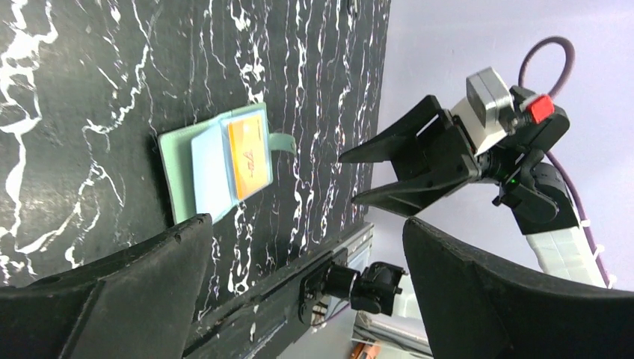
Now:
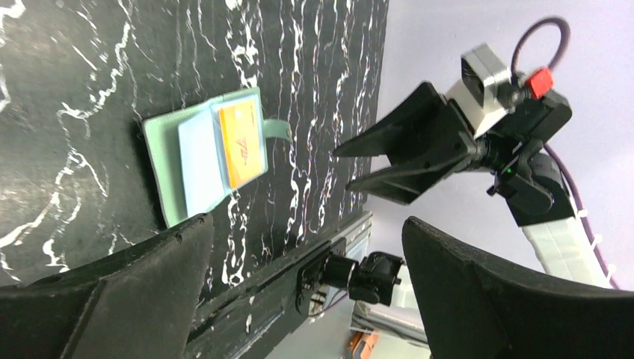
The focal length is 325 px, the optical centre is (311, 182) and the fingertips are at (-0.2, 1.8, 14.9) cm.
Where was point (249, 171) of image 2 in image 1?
[255, 183]
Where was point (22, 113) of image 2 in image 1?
[52, 129]
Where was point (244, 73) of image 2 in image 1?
[251, 90]
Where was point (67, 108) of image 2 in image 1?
[91, 124]
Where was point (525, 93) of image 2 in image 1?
[526, 118]
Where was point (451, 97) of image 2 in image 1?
[455, 113]
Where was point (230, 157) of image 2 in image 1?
[238, 169]
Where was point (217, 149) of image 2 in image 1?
[225, 161]
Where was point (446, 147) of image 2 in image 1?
[449, 168]
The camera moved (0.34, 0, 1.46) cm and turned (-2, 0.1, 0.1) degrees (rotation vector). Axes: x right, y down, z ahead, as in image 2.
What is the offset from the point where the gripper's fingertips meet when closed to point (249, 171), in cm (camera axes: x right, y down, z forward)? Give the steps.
Match in image 1: (255, 183)
Lens distortion: small
With the camera's turn undone = (255, 183) rotated by (2, -0.1, -0.1) degrees = (254, 172)
Disparity in x = 254 - 249 = 5 px, too small to triangulate
Depth ≈ 36.4 cm
Right of the camera = (x - centre x) * depth / focal length = (249 - 311) * 36.4 / 325 = -6.9 cm
Down from the camera = (y - centre y) * depth / focal length = (171 - 182) * 36.4 / 325 = -1.2 cm
From the fingertips = (right, down, depth) - fingertips = (-6.9, -1.2, 36.4) - (-0.2, 1.8, 14.9) = (-6.7, -3.0, 21.5) cm
Would the fingertips close on that exact spot? no
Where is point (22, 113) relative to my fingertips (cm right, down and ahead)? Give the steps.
Match in image 1: (52, 129)
Lens distortion: small
With the camera's turn undone = (52, 129) rotated by (2, -0.1, -0.1) degrees = (49, 118)
Disparity in x = 49 - 22 = 27 px
Pixels from centre = 49 - 311 = -262 px
Depth = (focal length * move right - pixels from centre * move ahead) / disparity = (325 * 0.34 - (-262) * 1.46) / 27 = (110.5 - (-382.52)) / 27 = 493.02 / 27 = 18.3 cm
Right of the camera ≈ -16.5 cm
Down from the camera ≈ -4.0 cm
From the fingertips = (right, down, depth) - fingertips = (-16.5, -4.0, 18.3) - (-0.2, 1.8, 14.9) = (-16.3, -5.8, 3.4) cm
Would the fingertips close on that exact spot? no
